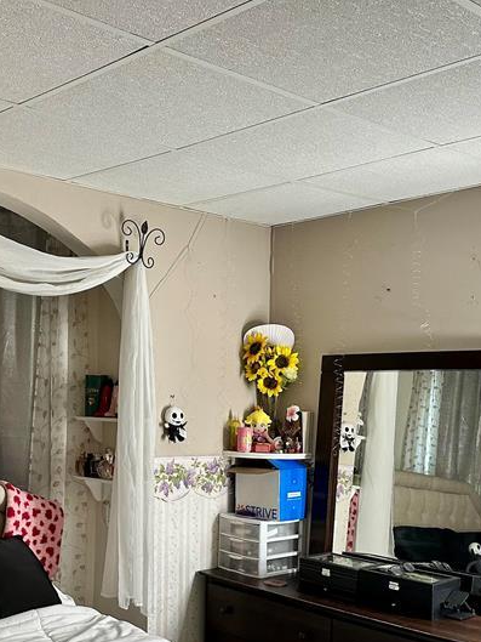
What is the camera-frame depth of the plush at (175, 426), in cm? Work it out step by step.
Opposite edges: (173, 404), (173, 444)
Actual size across the line of sight ≈ 17.4 cm
Apparent size = 444 - 404 = 40 px
Focal length ≈ 860 px
Depth = focal length · actual size / apparent size = 860 · 17.4 / 40 = 374.1 cm
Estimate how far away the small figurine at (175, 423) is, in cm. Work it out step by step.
Opposite edges: (174, 404), (174, 444)
Actual size across the line of sight ≈ 17.4 cm
Apparent size = 444 - 404 = 40 px
Depth = focal length · actual size / apparent size = 860 · 17.4 / 40 = 374.1 cm
